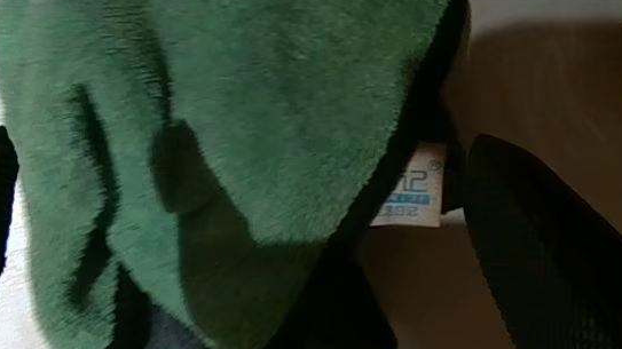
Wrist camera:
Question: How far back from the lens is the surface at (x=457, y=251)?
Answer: Depth: 25.4cm.

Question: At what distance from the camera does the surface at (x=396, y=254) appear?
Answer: It's roughly 25.4cm from the lens.

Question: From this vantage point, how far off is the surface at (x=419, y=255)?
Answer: Looks like 25.4cm.

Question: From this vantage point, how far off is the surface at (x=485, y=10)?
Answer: Estimated at 25.3cm.

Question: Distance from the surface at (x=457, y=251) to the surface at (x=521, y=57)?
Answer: Looks like 6.6cm.

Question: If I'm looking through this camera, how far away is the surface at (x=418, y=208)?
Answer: Somewhere near 23.1cm.

